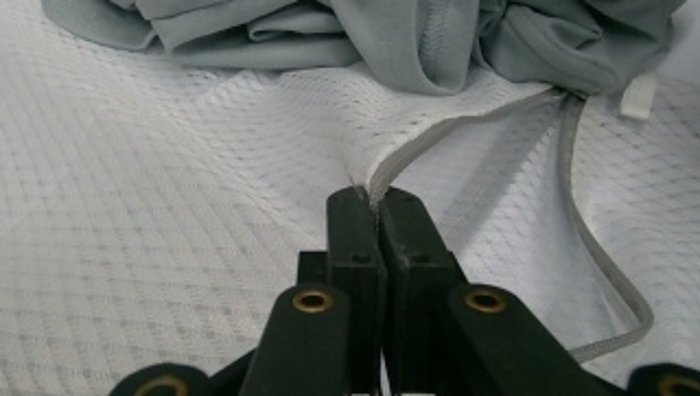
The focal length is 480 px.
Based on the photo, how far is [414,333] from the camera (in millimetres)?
77

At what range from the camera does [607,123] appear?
0.648ft

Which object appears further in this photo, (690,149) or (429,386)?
(690,149)

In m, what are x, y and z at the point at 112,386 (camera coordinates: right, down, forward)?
(-0.063, 0.050, 0.121)

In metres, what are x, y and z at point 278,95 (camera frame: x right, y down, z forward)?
(-0.031, -0.045, 0.206)

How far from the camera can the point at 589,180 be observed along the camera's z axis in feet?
0.608

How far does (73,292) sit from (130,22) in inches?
5.35

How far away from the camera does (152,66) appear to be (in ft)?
0.697

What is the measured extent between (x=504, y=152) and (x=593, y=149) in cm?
3.4

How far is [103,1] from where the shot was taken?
0.714 feet

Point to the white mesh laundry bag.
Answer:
(73, 254)

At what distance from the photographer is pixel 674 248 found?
0.172 metres

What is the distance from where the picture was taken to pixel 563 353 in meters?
0.060

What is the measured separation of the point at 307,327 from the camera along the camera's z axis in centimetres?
6.6

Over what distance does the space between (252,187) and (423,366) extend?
117mm

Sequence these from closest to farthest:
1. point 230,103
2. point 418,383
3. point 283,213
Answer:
1. point 418,383
2. point 283,213
3. point 230,103

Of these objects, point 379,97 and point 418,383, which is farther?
point 379,97
